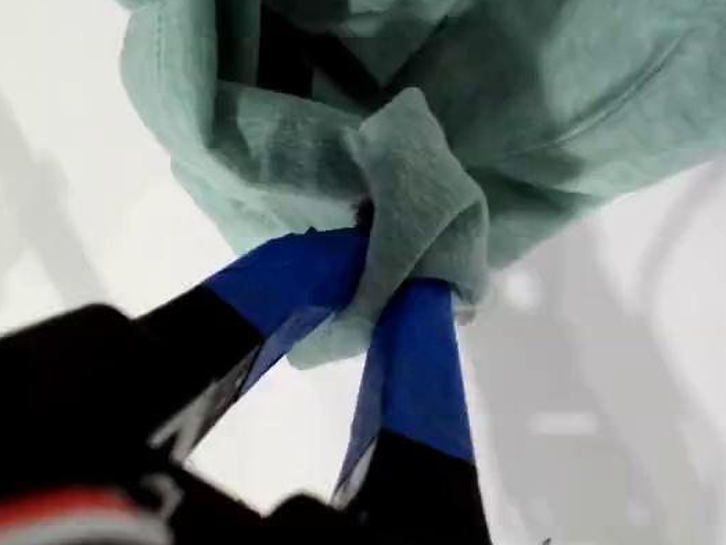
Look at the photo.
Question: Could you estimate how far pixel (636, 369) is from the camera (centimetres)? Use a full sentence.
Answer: The estimated depth of pixel (636, 369) from the camera is 21.8 centimetres.

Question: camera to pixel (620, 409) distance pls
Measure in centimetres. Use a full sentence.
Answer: Measured from the camera, pixel (620, 409) is 22.5 centimetres away.

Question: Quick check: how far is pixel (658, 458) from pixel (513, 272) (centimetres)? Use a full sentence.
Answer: The 3D distance between pixel (658, 458) and pixel (513, 272) comes to 7.9 centimetres.

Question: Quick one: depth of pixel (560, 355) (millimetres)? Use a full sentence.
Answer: The range from the camera to pixel (560, 355) is 227 millimetres.

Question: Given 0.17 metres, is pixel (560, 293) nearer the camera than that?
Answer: No

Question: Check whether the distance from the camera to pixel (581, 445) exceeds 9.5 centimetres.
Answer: Yes

